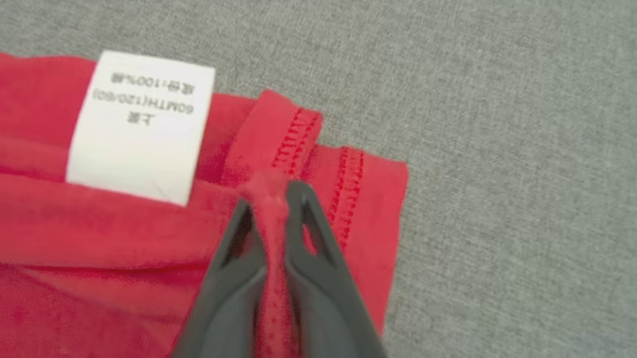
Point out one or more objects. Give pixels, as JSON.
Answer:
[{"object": "label", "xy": [140, 125]}]

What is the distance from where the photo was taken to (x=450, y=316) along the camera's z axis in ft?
0.466

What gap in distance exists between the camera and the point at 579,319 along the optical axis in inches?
5.86

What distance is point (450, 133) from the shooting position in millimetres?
164

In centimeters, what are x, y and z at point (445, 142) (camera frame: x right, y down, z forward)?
(4.2, -1.2, 16.2)

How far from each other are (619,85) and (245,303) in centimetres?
17.6

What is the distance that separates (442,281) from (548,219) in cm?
4.3

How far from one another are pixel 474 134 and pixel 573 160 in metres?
0.035

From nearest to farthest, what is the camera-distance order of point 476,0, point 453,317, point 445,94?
point 453,317 → point 445,94 → point 476,0

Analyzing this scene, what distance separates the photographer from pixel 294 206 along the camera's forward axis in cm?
9.2

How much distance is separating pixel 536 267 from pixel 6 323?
0.508 ft

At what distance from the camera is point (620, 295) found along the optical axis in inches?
6.07

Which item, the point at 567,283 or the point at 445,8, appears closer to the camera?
the point at 567,283

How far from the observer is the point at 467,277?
0.483ft

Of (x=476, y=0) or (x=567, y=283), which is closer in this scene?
(x=567, y=283)

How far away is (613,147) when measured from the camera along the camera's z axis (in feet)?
0.573

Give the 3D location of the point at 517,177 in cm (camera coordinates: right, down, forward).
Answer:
(6.5, -0.1, 16.3)

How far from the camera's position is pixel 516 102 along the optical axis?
0.174m
